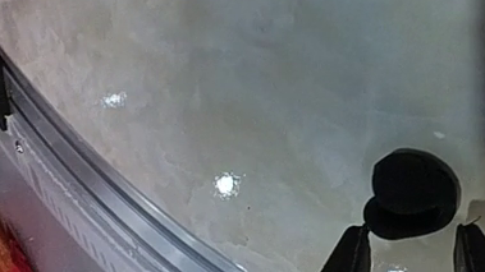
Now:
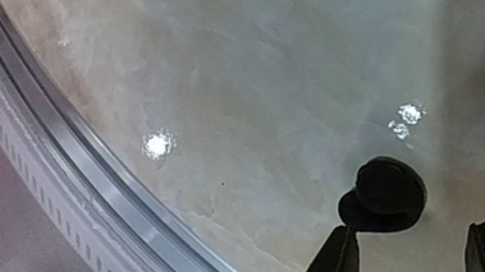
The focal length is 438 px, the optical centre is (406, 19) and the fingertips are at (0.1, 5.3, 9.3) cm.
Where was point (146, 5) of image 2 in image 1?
[139, 35]
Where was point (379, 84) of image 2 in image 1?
[382, 67]
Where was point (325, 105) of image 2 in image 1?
[330, 102]
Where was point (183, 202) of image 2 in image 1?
[217, 234]
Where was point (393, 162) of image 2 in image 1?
[416, 154]
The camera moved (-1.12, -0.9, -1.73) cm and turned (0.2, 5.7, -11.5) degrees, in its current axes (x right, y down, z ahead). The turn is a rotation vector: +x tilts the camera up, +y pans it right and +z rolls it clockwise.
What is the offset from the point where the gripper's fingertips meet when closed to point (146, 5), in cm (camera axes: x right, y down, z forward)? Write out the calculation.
Match in image 1: (139, 35)
Lens distortion: noticeable, but triangulation still works here
Without the rotation = (139, 35) rotated by (-0.2, -5.7, 11.5) degrees = (78, -24)
Disparity in x = 78 - 146 = -68 px
Pixels from centre = 78 - 406 = -328 px
Depth = (focal length * move right - pixels from centre * move ahead) / disparity = (438 * (-1.12) - (-328) * (-1.73)) / (-68) = (-490.56 - 567.44) / (-68) = -1058 / (-68) = 15.6 cm
Right of the camera ~ -10.5 cm
Down from the camera ~ -0.6 cm
From the fingertips = (right, down, depth) - fingertips = (-10.5, -0.6, 15.6) - (0.1, 5.3, 9.3) = (-10.6, -5.9, 6.3) cm
Between the fingers? no
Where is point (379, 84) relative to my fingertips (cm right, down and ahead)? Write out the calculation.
Match in image 1: (382, 67)
Lens distortion: small
Without the rotation = (382, 67) rotated by (-0.2, -5.7, 11.5) degrees = (329, 59)
Disparity in x = 329 - 379 = -50 px
Pixels from centre = 329 - 406 = -77 px
Depth = (focal length * move right - pixels from centre * move ahead) / disparity = (438 * (-1.12) - (-77) * (-1.73)) / (-50) = (-490.56 - 133.21) / (-50) = -623.77 / (-50) = 12.5 cm
Right of the camera = (x - centre x) * depth / focal length = (379 - 406) * 12.5 / 438 = -0.8 cm
Down from the camera = (y - centre y) * depth / focal length = (84 - 19) * 12.5 / 438 = 1.9 cm
From the fingertips = (right, down, depth) - fingertips = (-0.8, 1.9, 12.5) - (0.1, 5.3, 9.3) = (-0.9, -3.4, 3.2) cm
Between the fingers? no
